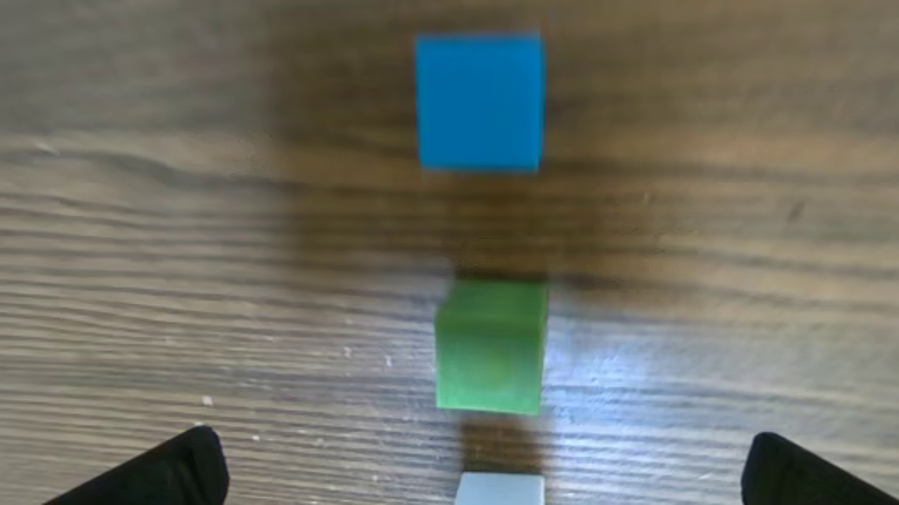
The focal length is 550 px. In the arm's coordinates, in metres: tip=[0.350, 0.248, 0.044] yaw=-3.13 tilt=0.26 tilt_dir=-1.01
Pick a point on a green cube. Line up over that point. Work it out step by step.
Green cube: pixel (489, 348)
Where the gripper would land: (503, 367)
Offset right in the picture: about -0.003 m
Offset up in the picture: about 0.004 m
Picture right, in the arm's axes = (cos(yaw), sin(yaw)) = (cos(-3.13), sin(-3.13)) = (-1.000, -0.012)
Picture up, in the arm's axes = (-sin(yaw), cos(yaw)) = (0.012, -1.000)
Move = offset right * picture right + offset up * picture up = -0.003 * (-1.000, -0.012) + 0.004 * (0.012, -1.000) = (0.003, -0.004) m
Goal = tip + move = (0.350, 0.248) + (0.003, -0.004) = (0.353, 0.244) m
Distance to move = sqrt(0.003^2 + (-0.004)^2) = 0.005 m
Lined up before moving (within 0.02 m)? 0.005 < 0.02, so yes
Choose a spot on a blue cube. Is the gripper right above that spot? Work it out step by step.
Blue cube: pixel (481, 103)
Where the gripper would land: (503, 367)
Offset right in the picture: about -0.006 m
Offset up in the picture: about 0.059 m
Picture right, in the arm's axes = (cos(yaw), sin(yaw)) = (cos(-3.13), sin(-3.13)) = (-1.000, -0.012)
Picture up, in the arm's axes = (-sin(yaw), cos(yaw)) = (0.012, -1.000)
Move = offset right * picture right + offset up * picture up = -0.006 * (-1.000, -0.012) + 0.059 * (0.012, -1.000) = (0.007, -0.059) m
Goal = tip + move = (0.350, 0.248) + (0.007, -0.059) = (0.357, 0.189) m
Distance to move = sqrt(0.007^2 + (-0.059)^2) = 0.059 m
Lined up (within 0.02 m)? 0.059 >= 0.02, so no
